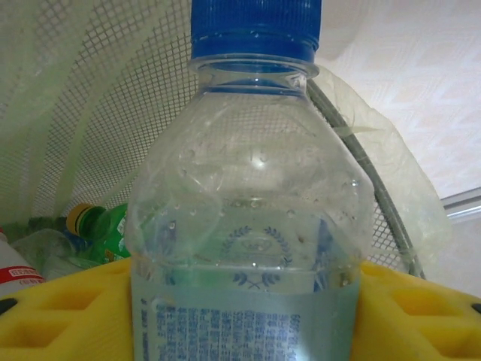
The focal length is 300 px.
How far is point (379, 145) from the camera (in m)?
0.180
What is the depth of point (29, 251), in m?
0.239
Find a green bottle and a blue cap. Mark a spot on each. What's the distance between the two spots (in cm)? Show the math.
Green bottle: at (99, 225), depth ~ 24.5 cm
Blue cap: at (278, 28), depth ~ 7.6 cm
Gap across the image ~ 14.9 cm
Depth gap = 24.5 - 7.6 = 16.9 cm
Straight-line distance = sqrt(gap across the image**2 + depth gap**2) = sqrt(14.9**2 + 16.9**2) = 22.5 cm
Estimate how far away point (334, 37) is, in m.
0.233
